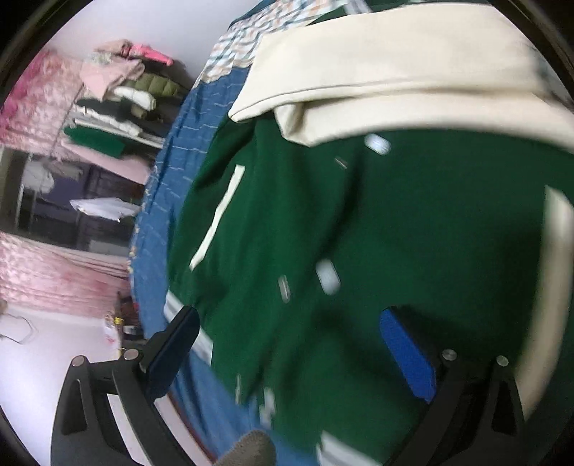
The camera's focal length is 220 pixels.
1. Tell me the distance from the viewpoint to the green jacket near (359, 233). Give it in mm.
159 millimeters
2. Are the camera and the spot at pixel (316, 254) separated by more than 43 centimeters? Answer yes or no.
no
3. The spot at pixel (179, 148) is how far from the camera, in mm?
534 millimeters
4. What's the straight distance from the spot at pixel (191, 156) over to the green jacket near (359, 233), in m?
0.435 meters
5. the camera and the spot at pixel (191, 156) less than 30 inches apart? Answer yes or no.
yes
